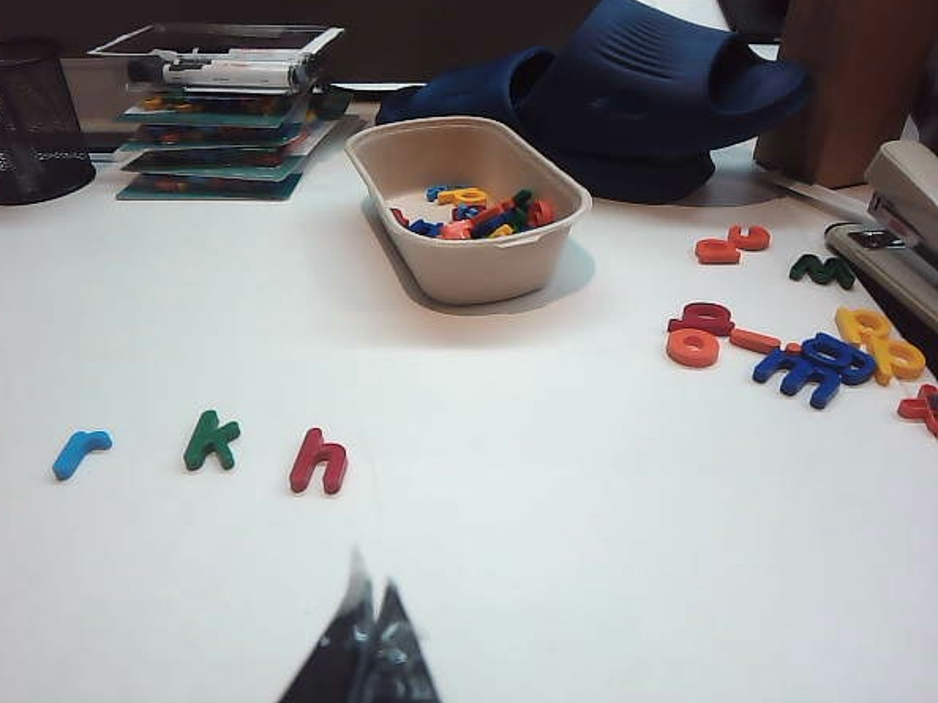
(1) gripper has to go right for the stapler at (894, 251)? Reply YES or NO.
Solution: YES
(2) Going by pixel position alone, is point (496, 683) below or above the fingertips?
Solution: below
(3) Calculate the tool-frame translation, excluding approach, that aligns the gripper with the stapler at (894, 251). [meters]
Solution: right by 0.256 metres, down by 0.096 metres
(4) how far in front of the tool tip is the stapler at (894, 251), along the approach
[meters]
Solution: 0.308 metres
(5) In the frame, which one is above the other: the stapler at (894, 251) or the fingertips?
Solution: the stapler at (894, 251)
